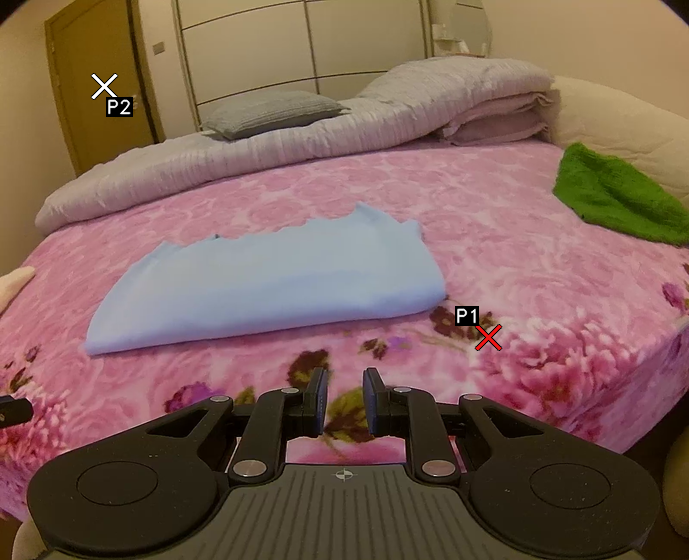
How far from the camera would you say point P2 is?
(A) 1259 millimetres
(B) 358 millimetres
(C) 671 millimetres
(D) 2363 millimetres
(A)
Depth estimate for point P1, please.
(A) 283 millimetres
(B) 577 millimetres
(A)
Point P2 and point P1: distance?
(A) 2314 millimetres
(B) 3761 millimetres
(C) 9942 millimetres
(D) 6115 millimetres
(A)
